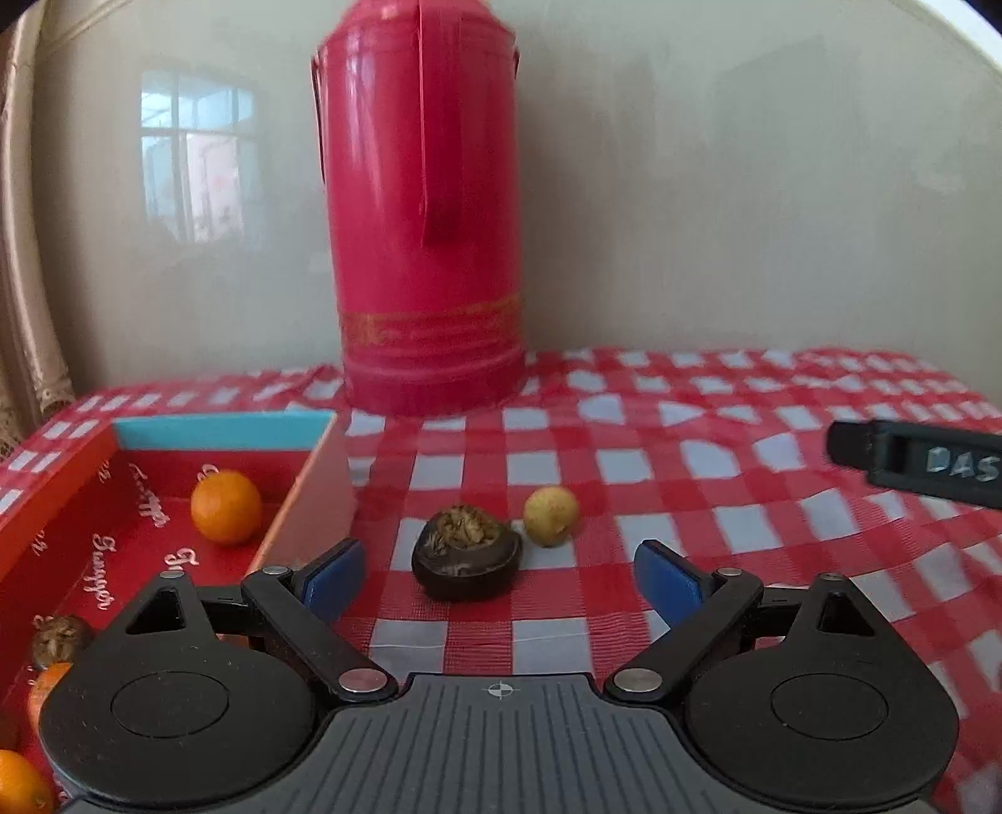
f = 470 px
<question>Which is smaller in real life, the small yellow fruit @ <549, 516> or the dark brown fruit @ <465, 554>?</question>
<answer>The small yellow fruit</answer>
<question>Relative to the small yellow fruit @ <549, 516>, is the red box @ <307, 501> on the left or the right in the image?</question>
<answer>Left</answer>
<question>Measured against the red box @ <307, 501>, does the dark brown fruit @ <465, 554> sit left or right in the frame?</question>
<answer>Right</answer>
<question>If the small yellow fruit @ <549, 516> were slid to the tall red thermos, which way would it move in the image, down or up?</question>
<answer>Up</answer>
<question>Which 3D move takes the red box @ <307, 501> to the tall red thermos @ <426, 252>, stated as camera left/right, up/down and forward/back distances? Use inches.</question>
<answer>Right by 1.1 in, up by 5.5 in, forward by 4.2 in</answer>
<question>From what you can see on screen, is the dark brown fruit @ <465, 554> up or down from the tall red thermos?</question>
<answer>Down</answer>
